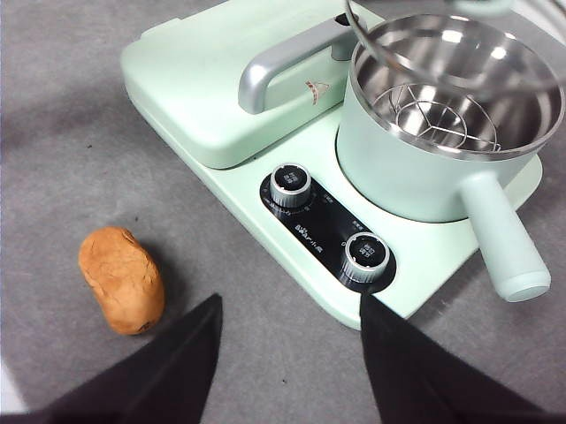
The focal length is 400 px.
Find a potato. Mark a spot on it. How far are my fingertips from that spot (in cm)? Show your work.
Where the fingertips would meet: at (293, 306), depth ~ 12.3 cm
Potato: at (120, 273), depth ~ 30.5 cm
Forward = object depth - fingertip depth = 30.5 - 12.3 = 18.2 cm
Right of the fingertips ~ -13.0 cm
Down from the fingertips ~ 1.8 cm
Total distance = sqrt(forward**2 + right**2 + down**2) = sqrt(18.2**2 + (-13.0)**2 + 1.8**2) = 22.4 cm
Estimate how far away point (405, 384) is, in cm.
8.5
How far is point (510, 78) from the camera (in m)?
0.322
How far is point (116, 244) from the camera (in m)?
0.318
